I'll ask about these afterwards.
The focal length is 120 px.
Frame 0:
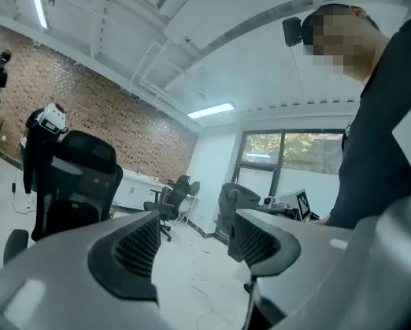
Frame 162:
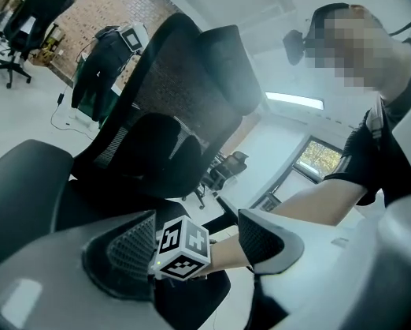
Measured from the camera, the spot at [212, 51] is 0.3 m away.
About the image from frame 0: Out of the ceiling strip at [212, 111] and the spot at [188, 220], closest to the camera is the ceiling strip at [212, 111].
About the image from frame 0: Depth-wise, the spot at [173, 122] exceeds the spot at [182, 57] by 1.6 m.
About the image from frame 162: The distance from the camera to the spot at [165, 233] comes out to 0.2 m.
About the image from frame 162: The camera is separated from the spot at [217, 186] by 1.9 m.
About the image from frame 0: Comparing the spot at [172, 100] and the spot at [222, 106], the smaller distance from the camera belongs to the spot at [222, 106].
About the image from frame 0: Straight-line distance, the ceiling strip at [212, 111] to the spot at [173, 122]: 1.4 m.
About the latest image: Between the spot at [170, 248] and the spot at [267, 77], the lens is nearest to the spot at [170, 248].
